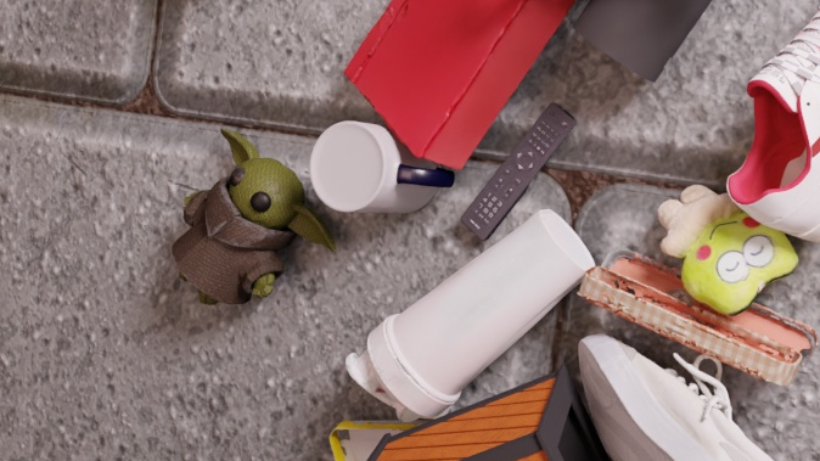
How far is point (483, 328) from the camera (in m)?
0.908
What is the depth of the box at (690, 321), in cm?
88.6
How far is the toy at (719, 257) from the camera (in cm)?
88.5
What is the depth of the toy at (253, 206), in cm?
107.2
